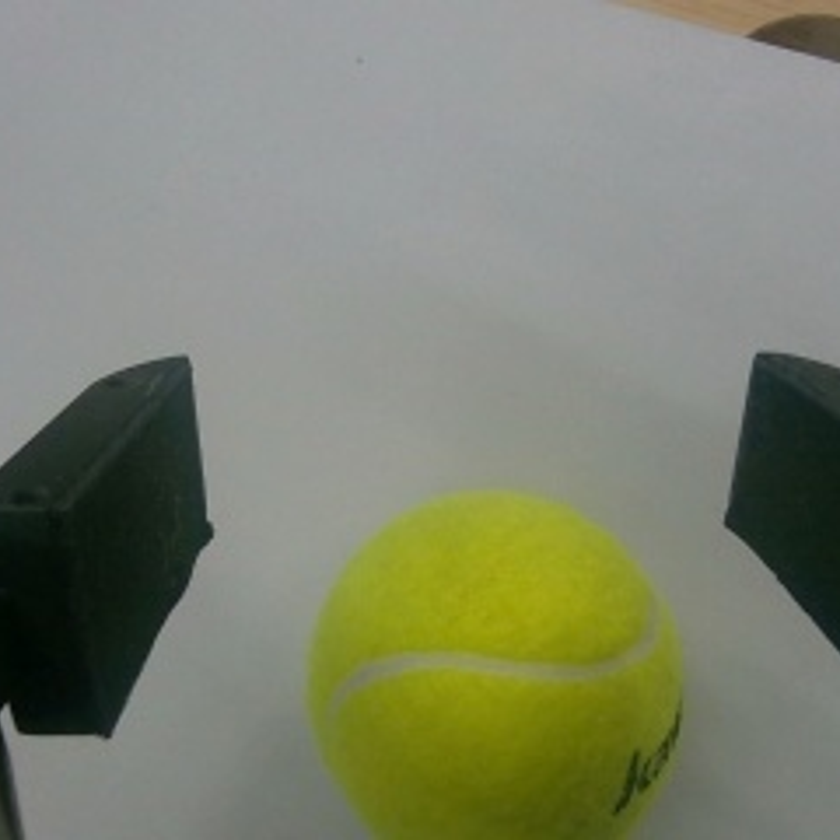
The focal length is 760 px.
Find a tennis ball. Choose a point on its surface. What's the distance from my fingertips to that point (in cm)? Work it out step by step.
Where the fingertips would meet: at (475, 463), depth ~ 11.2 cm
Tennis ball: at (495, 673), depth ~ 10.9 cm
Ahead = object depth - fingertip depth = 10.9 - 11.2 = -0.3 cm
Right of the fingertips ~ 0.3 cm
Down from the fingertips ~ 3.0 cm
Straight-line distance = sqrt(ahead**2 + right**2 + down**2) = sqrt((-0.3)**2 + 0.3**2 + 3.0**2) = 3.0 cm
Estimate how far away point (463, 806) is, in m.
0.110
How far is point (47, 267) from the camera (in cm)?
24.5
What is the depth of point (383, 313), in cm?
21.3
